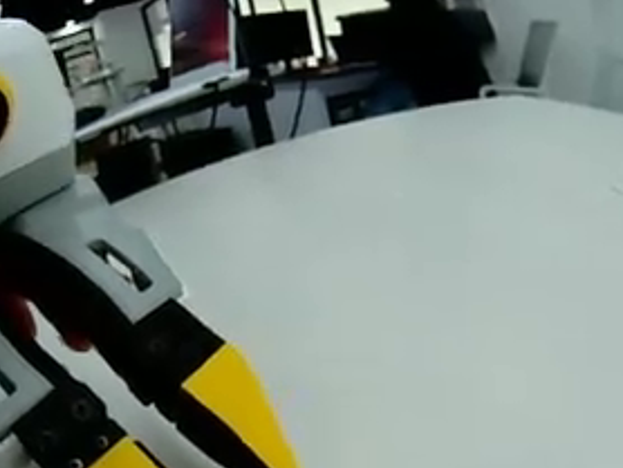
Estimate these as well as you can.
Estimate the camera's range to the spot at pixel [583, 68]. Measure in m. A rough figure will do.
1.75 metres
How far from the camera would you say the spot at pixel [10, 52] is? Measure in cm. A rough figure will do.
11 centimetres
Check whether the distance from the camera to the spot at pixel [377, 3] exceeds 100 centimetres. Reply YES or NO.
YES
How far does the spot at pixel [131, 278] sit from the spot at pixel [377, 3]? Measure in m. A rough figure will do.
3.49 metres
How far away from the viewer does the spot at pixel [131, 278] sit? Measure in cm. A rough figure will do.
14 centimetres
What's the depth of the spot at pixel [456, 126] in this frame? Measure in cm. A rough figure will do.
70 centimetres
